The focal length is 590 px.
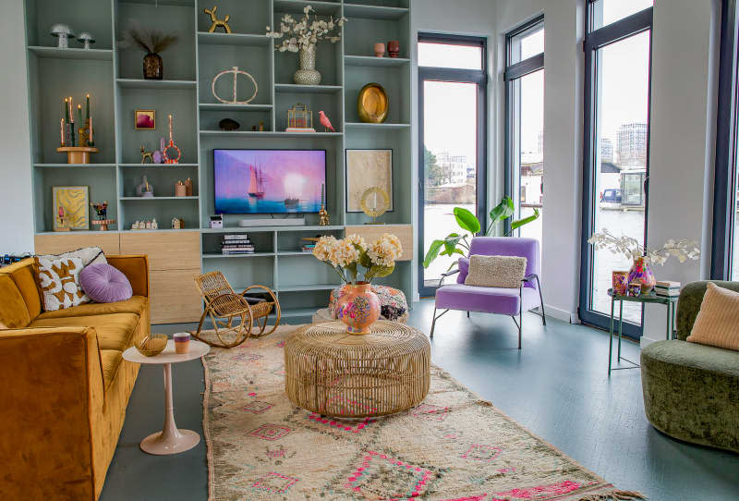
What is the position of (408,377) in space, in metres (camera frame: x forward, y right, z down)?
(3.20, 0.21, 0.69)

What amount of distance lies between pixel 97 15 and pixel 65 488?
491cm

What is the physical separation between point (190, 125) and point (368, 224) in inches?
81.3

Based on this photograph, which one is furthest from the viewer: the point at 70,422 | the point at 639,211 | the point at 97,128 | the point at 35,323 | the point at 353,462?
the point at 97,128

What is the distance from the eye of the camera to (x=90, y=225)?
5762 millimetres

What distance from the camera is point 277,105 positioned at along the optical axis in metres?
6.21

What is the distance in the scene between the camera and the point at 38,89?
18.3ft

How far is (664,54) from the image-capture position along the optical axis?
4379 millimetres

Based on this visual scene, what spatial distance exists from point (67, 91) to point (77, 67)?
0.25 m

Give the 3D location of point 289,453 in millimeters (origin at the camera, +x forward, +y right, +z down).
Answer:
(2797, -378, 959)

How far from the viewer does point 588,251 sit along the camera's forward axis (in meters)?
5.52

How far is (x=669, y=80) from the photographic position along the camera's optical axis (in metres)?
4.35

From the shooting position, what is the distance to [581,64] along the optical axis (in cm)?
547

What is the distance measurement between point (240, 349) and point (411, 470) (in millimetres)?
2401

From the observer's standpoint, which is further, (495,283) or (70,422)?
(495,283)

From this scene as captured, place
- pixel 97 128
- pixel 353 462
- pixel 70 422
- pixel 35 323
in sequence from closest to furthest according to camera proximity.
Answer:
pixel 70 422 < pixel 353 462 < pixel 35 323 < pixel 97 128

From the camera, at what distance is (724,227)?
4.05 m

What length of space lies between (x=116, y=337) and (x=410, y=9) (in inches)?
176

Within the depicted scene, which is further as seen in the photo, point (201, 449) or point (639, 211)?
point (639, 211)

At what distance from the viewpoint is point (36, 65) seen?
18.1 ft

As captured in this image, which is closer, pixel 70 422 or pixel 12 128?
pixel 70 422

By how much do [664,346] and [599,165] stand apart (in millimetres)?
2595

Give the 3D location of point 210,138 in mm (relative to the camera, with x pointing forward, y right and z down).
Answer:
(6008, -1619, -1140)
